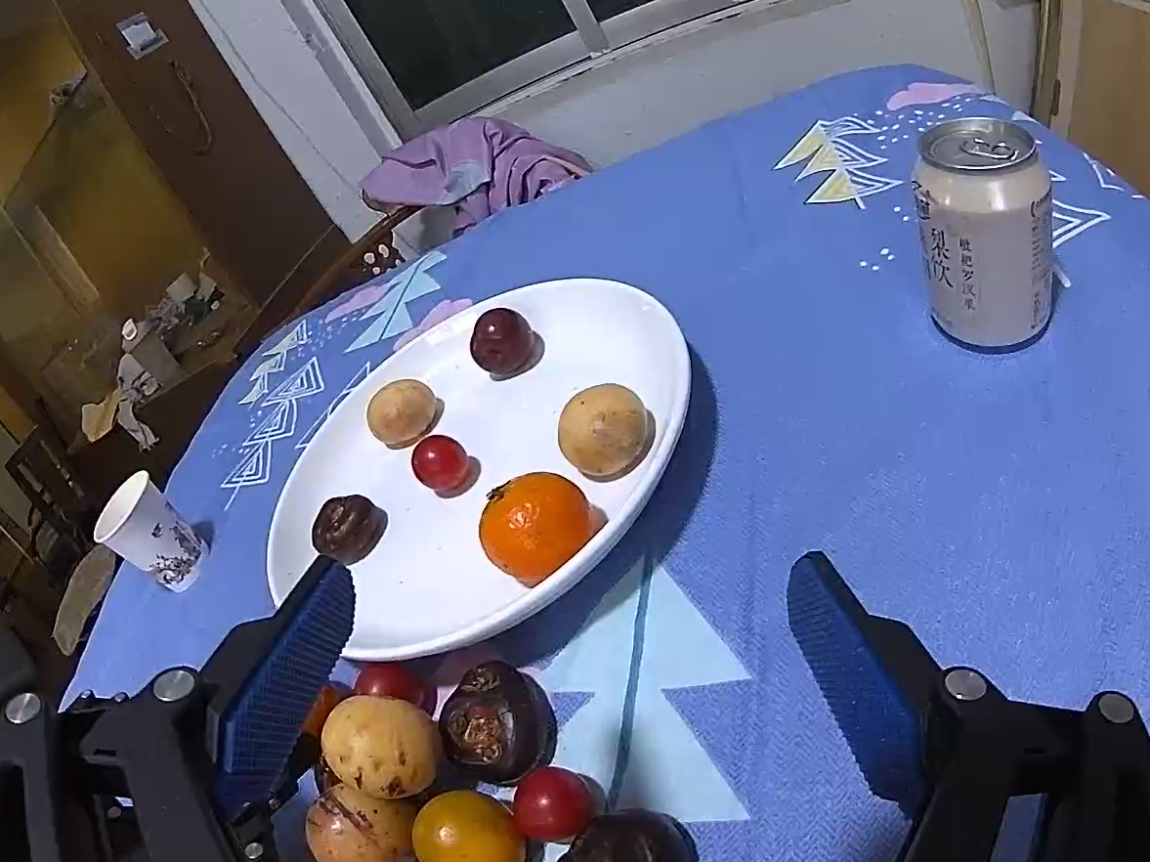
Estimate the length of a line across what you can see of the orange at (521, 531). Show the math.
True span: about 4.5 cm
Edge pixels: (489, 559), (576, 485)
Apparent span = sqrt((576 - 489)^2 + (559 - 485)^2) = 114 px
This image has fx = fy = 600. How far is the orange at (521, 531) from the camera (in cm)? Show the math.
Distance = focal length * true span / apparent span = 600 * 4.5 / 114 = 23.7 cm
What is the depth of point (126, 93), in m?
0.869
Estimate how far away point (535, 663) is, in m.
0.228
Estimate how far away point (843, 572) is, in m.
0.196
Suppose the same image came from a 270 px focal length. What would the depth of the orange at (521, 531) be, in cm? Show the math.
Distance = focal length * true span / apparent span = 270 * 4.5 / 114 = 10.7 cm
